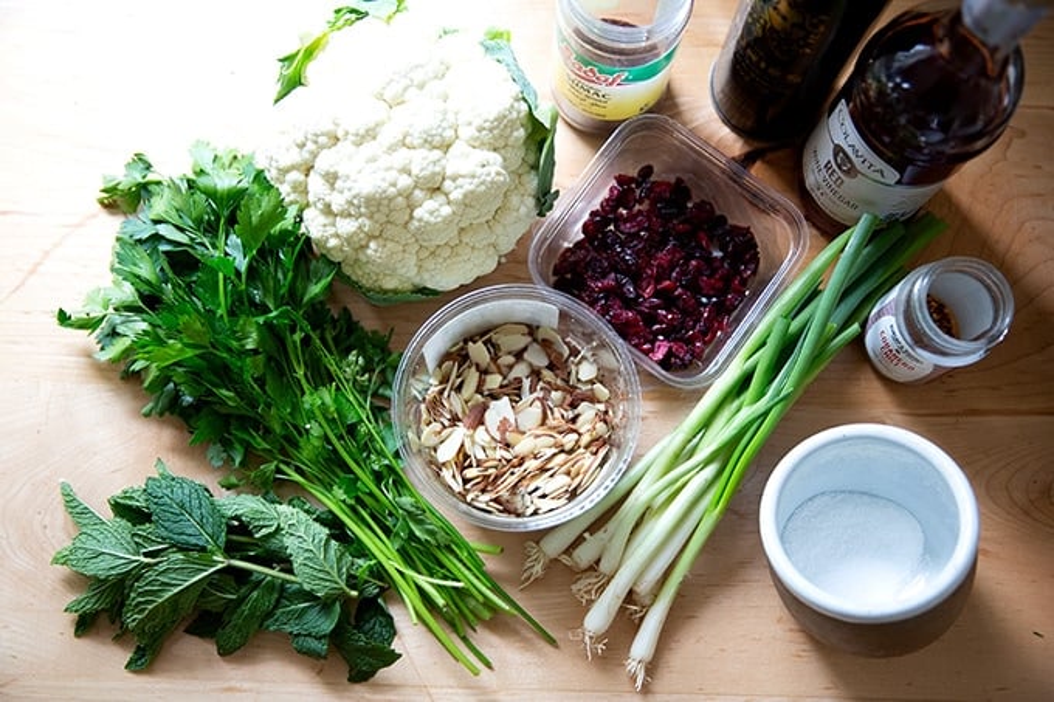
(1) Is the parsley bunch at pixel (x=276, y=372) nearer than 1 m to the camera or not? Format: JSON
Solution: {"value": true}
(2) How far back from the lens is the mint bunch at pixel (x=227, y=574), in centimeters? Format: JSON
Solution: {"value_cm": 67.7}
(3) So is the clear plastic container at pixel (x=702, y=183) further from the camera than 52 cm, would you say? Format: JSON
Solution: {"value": true}
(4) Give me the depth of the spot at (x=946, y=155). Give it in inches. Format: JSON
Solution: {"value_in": 24.8}
